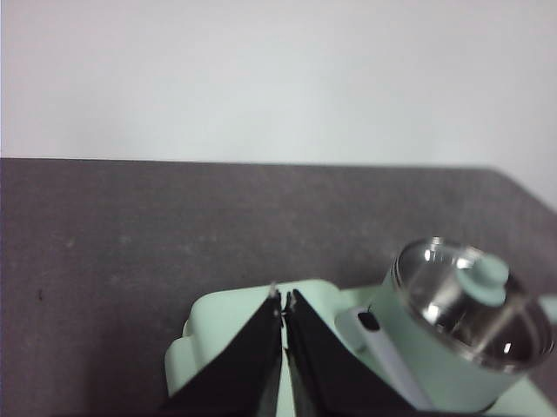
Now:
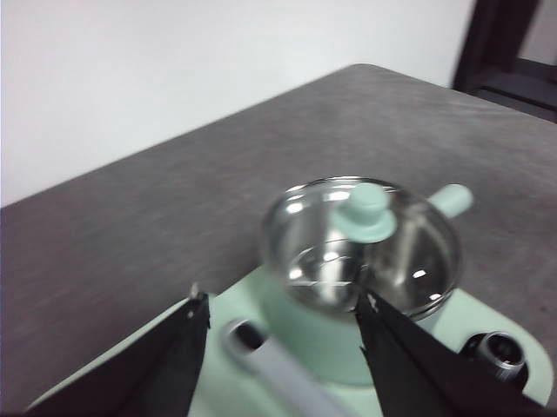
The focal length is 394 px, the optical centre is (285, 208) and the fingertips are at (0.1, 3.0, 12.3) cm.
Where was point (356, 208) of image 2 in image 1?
[482, 272]
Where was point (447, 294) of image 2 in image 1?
[521, 372]
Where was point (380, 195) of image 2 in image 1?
[503, 271]
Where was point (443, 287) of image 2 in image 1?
[526, 360]
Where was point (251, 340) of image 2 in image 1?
[369, 324]
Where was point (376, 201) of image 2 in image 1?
[498, 274]
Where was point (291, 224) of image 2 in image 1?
[416, 264]
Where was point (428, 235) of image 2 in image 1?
[522, 323]
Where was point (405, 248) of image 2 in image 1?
[496, 324]
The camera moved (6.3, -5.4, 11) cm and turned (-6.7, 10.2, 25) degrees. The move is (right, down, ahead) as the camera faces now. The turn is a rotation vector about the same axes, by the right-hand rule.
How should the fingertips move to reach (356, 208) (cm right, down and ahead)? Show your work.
Match in image 1: (482, 272)
Lens distortion: small
Without the rotation = (482, 272) rotated by (6.7, -10.2, -25) degrees = (401, 156)
Shift in y = 156 - 208 = -52 px
Pixels from centre = 156 - 208 = -52 px
Depth = (focal length * move down - pixels from centre * move ahead) / shift = (394 * (-5.4) - (-52) * 11) / (-52) = (-2127.6 - (-572)) / (-52) = -1555.6 / (-52) = 29.9 cm
Right of the camera = (x - centre x) * depth / focal length = (356 - 285) * 29.9 / 394 = 5.4 cm
Down from the camera = (y - centre y) * depth / focal length = (208 - 208) * 29.9 / 394 = 0.0 cm
From the fingertips = (right, down, depth) - fingertips = (5.4, 0.0, 29.9) - (0.1, 3.0, 12.3) = (5.3, -3.0, 17.6) cm
Between the fingers? no
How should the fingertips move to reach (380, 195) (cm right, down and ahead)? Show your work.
Match in image 1: (503, 271)
Lens distortion: small
Without the rotation = (503, 271) rotated by (6.7, -10.2, -25) degrees = (417, 147)
Shift in y = 147 - 195 = -48 px
Pixels from centre = 147 - 208 = -61 px
Depth = (focal length * move down - pixels from centre * move ahead) / shift = (394 * (-5.4) - (-61) * 11) / (-48) = (-2127.6 - (-671)) / (-48) = -1456.6 / (-48) = 30.3 cm
Right of the camera = (x - centre x) * depth / focal length = (380 - 285) * 30.3 / 394 = 7.3 cm
Down from the camera = (y - centre y) * depth / focal length = (195 - 208) * 30.3 / 394 = -1.0 cm
From the fingertips = (right, down, depth) - fingertips = (7.3, -1.0, 30.3) - (0.1, 3.0, 12.3) = (7.2, -4.0, 18.0) cm
Between the fingers? no
